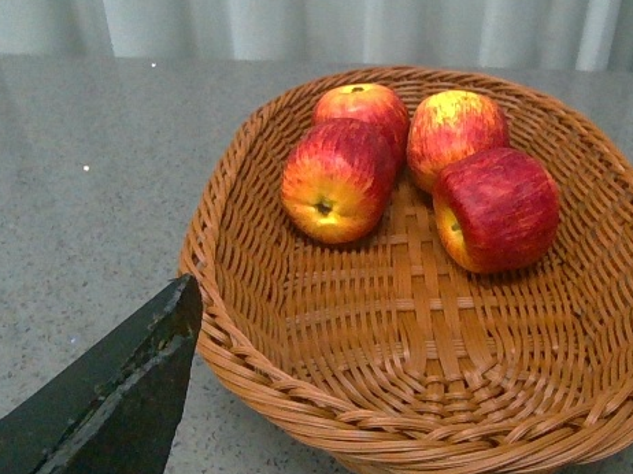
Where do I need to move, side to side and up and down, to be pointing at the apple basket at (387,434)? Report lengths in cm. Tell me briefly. It needs 0.4 cm left and 8.6 cm down.
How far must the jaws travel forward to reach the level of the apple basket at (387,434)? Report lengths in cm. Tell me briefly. Looks like 2.7 cm.
